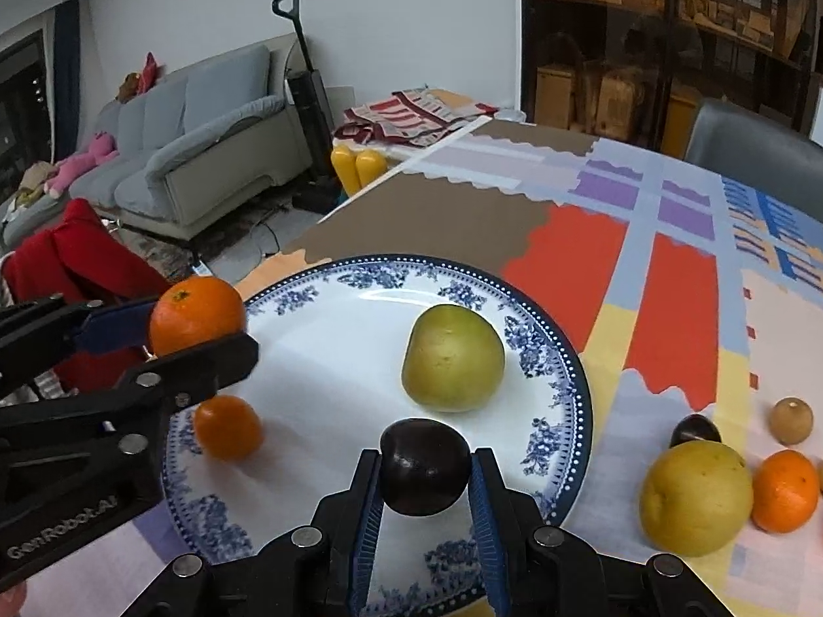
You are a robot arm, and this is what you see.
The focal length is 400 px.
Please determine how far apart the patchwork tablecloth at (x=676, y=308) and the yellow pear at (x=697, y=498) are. 16.4 cm
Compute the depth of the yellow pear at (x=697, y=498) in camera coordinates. 11.3 cm
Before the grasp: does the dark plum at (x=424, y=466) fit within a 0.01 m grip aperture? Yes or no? no
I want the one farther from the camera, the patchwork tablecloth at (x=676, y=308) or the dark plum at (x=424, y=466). the patchwork tablecloth
